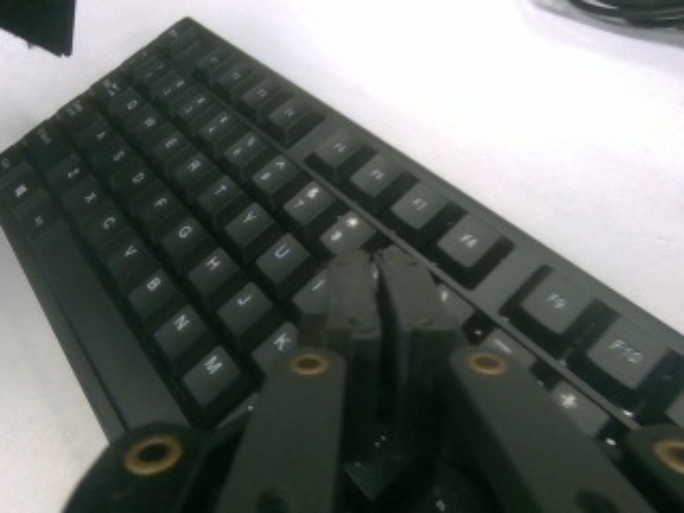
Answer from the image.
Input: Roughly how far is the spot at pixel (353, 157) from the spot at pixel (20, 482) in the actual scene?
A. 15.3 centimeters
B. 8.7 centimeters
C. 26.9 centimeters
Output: A. 15.3 centimeters
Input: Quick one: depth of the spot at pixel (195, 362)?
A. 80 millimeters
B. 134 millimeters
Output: B. 134 millimeters
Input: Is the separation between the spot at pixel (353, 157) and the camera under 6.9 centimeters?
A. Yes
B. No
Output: B. No
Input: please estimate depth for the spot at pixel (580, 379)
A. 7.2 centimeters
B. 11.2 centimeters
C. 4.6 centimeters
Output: B. 11.2 centimeters
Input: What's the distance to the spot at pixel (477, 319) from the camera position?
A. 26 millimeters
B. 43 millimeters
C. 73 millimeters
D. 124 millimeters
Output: D. 124 millimeters
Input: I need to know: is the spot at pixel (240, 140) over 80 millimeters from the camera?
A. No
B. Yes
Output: B. Yes
